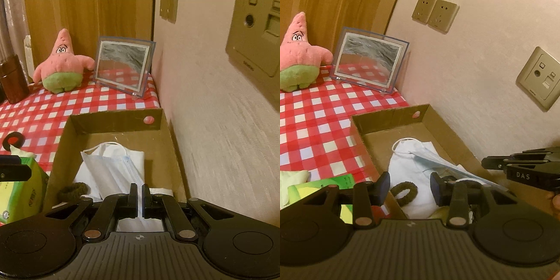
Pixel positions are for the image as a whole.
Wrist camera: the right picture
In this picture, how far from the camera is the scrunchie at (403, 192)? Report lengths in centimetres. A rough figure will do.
26 cm
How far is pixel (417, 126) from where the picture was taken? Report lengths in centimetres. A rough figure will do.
43 cm
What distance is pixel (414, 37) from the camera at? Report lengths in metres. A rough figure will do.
0.42 m
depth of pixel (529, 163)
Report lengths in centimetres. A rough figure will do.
17 cm
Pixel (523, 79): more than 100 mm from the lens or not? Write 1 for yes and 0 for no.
1
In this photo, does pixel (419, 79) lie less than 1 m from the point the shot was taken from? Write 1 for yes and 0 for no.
1
